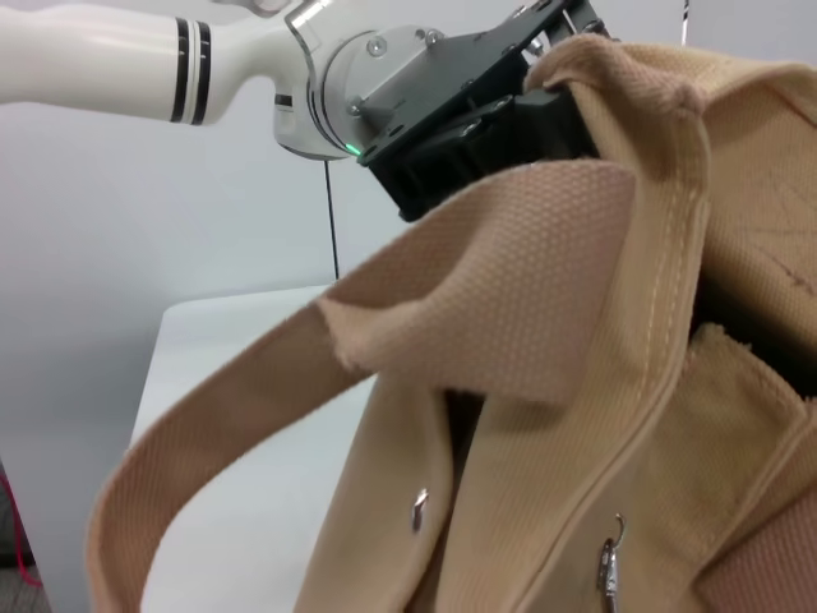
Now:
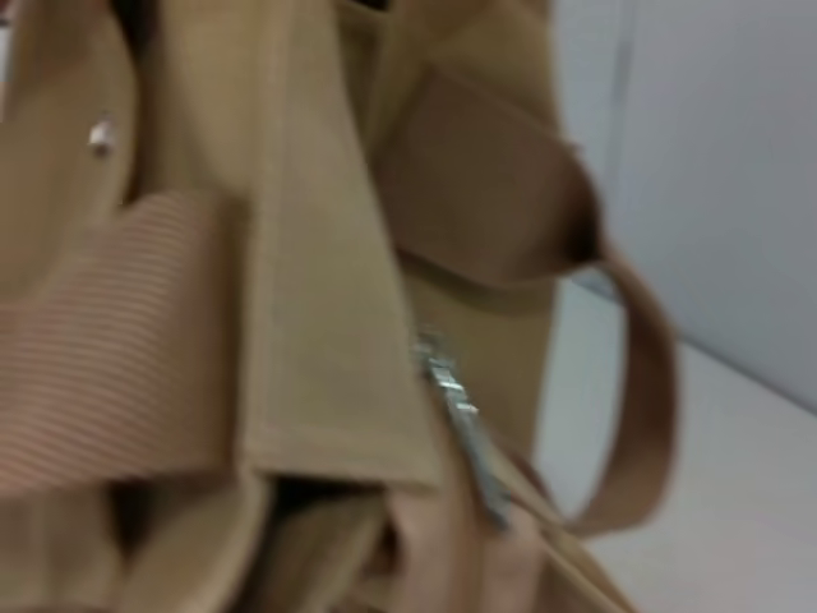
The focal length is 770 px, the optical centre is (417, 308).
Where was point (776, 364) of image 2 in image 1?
out of view
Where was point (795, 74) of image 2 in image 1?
out of view
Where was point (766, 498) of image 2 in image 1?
out of view
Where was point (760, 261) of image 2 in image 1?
out of view
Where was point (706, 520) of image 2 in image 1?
out of view
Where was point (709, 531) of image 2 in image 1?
out of view
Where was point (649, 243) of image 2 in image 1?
out of view
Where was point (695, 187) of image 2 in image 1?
out of view
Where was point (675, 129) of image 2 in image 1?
out of view
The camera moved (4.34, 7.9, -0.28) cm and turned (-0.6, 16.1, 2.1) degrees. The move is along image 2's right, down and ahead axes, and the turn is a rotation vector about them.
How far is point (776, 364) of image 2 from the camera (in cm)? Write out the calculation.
Match in image 1: out of view, so can't triangulate
Depth by eye ≈ 57.0 cm
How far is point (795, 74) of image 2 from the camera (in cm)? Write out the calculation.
Match in image 1: out of view, so can't triangulate
Depth by eye ≈ 51.6 cm
